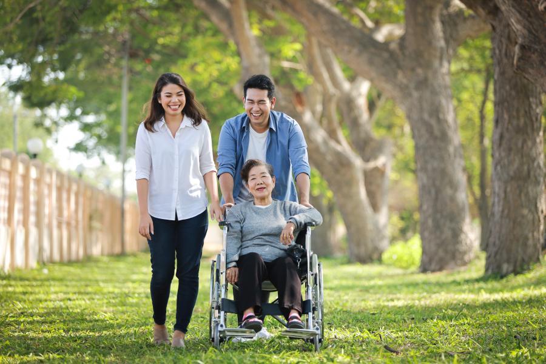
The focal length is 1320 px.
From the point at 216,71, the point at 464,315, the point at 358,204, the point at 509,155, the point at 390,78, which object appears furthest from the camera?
the point at 216,71

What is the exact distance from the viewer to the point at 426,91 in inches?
931

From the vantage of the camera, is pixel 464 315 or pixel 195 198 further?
pixel 464 315

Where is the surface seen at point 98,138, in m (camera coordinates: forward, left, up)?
(52.82, 6.98, 1.76)

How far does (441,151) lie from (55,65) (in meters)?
8.00

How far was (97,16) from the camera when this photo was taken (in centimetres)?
2570

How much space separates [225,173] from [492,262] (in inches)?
372

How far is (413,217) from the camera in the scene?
70.9 m

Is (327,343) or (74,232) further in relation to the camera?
(74,232)

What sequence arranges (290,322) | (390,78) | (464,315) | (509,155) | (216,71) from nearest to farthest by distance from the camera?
(290,322)
(464,315)
(509,155)
(390,78)
(216,71)

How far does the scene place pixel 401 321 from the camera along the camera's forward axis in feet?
39.0

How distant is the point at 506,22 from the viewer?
651 inches

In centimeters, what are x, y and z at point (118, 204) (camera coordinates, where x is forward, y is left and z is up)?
(4628, 541, -78)

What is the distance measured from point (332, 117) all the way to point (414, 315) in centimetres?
2249

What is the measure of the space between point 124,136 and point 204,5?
16.3m

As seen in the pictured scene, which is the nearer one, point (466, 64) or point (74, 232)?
point (74, 232)

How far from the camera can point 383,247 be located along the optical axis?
33.5 metres

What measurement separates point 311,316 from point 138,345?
151 cm

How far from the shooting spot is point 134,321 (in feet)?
40.5

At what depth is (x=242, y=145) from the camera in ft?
34.1

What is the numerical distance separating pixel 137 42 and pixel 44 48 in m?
13.4

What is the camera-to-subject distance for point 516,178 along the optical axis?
18.2m

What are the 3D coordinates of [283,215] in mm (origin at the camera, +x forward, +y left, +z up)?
(9816, -74, -246)
